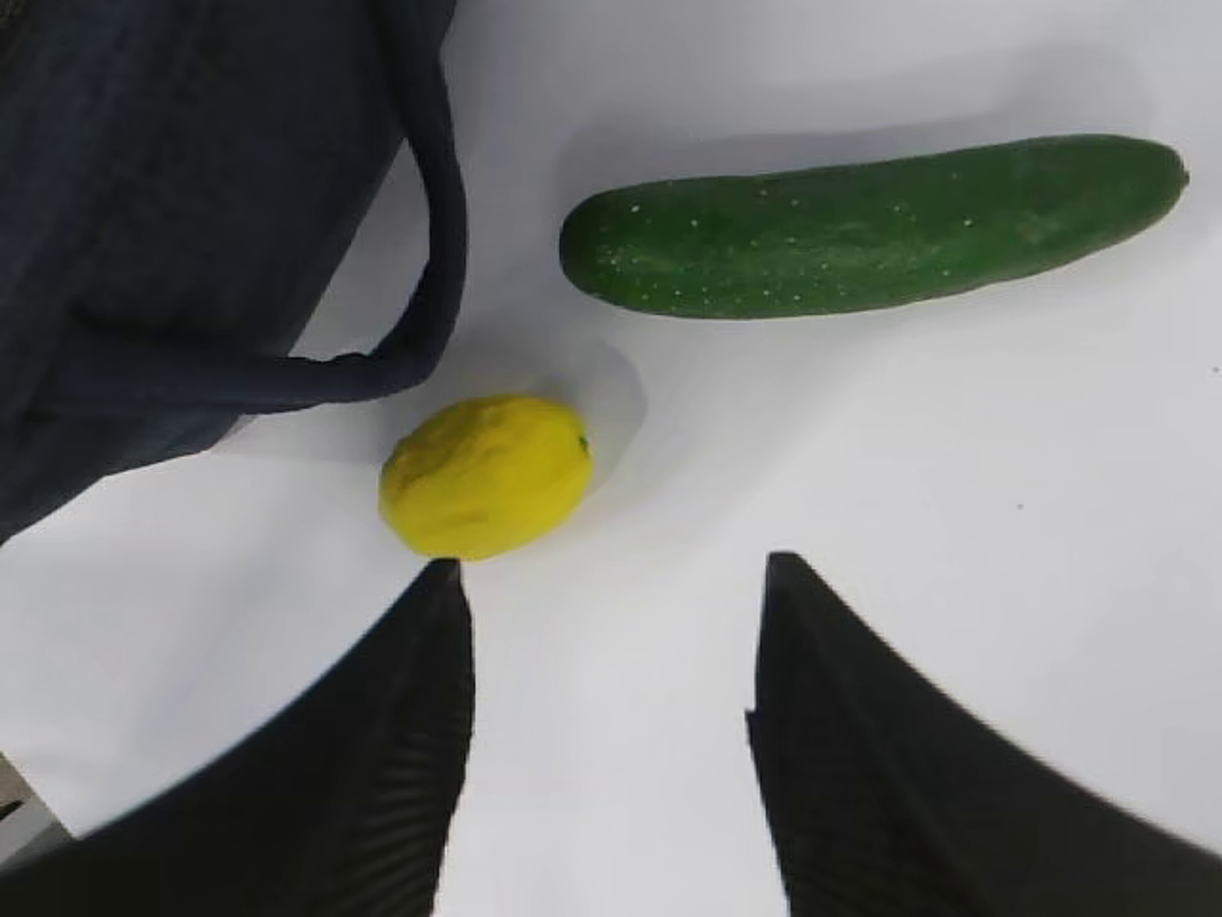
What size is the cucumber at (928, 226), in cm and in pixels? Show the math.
Real size ≈ 17.1 cm
Edge pixels: (563, 269), (1178, 198)
Size in the image = √((1178 − 563)² + (269 − 198)²) = 619 px
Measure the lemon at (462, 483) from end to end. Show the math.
Real size ≈ 6.4 cm
Edge pixels: (380, 508), (587, 446)
Size in the image = √((587 − 380)² + (508 − 446)²) = 216 px
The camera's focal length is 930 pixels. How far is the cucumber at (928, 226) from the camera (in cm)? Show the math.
Depth = focal length × real size ÷ size in the image = 930 × 17.1 ÷ 619 = 25.7 cm
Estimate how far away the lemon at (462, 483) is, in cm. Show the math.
Depth = focal length × real size ÷ size in the image = 930 × 6.4 ÷ 216 = 27.6 cm
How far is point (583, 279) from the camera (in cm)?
28.1
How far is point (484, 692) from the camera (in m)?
0.32
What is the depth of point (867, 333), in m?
0.30
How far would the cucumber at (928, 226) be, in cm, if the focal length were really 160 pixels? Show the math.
Depth = focal length × real size ÷ size in the image = 160 × 17.1 ÷ 619 = 4.4 cm
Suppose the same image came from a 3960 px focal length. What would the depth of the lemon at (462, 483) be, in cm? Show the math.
Depth = focal length × real size ÷ size in the image = 3960 × 6.4 ÷ 216 = 117.3 cm
